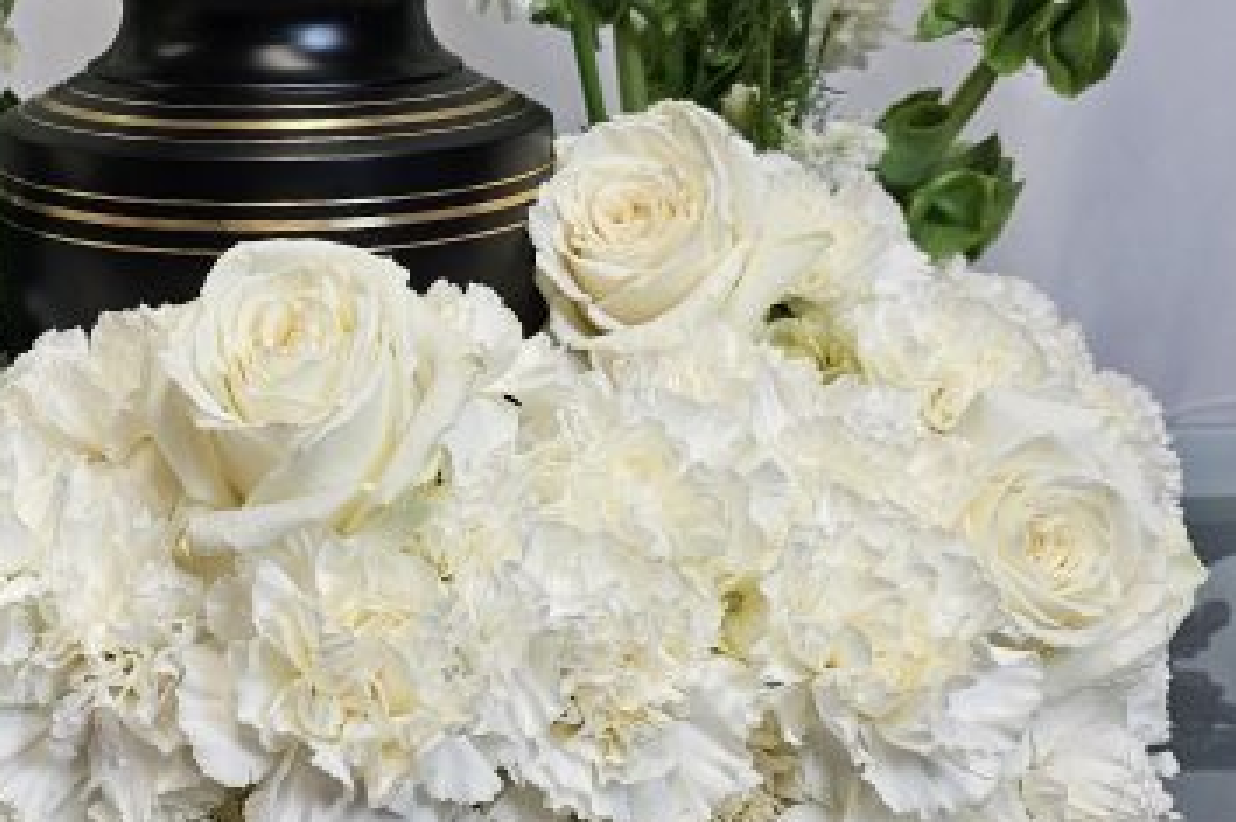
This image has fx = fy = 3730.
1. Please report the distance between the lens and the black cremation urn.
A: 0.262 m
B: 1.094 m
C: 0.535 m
B
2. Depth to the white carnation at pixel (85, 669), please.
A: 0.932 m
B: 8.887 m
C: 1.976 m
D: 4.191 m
A
